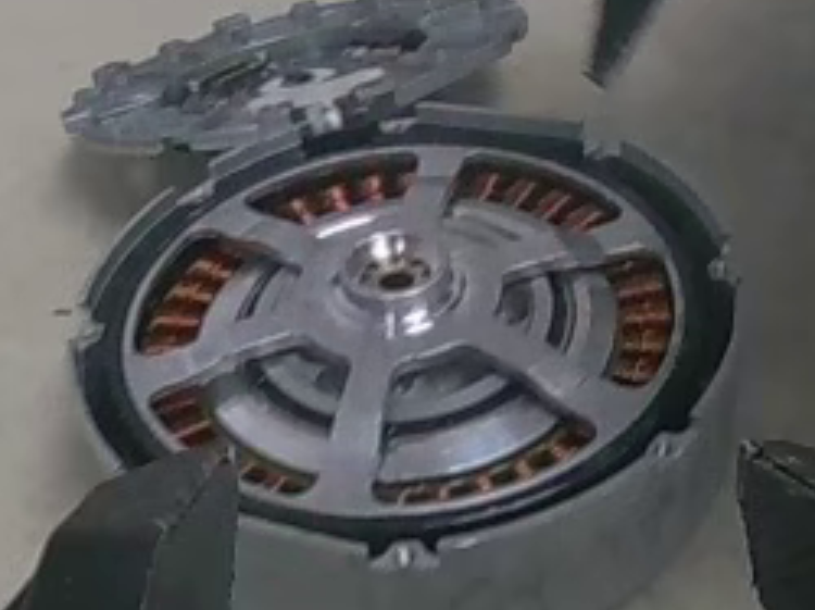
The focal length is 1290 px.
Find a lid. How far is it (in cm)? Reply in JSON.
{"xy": [278, 70], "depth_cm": 25.1}
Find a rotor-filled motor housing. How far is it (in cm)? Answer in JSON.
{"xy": [396, 370], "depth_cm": 17.7}
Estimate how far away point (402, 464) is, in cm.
16.7
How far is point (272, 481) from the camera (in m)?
0.17
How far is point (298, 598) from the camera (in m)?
0.17
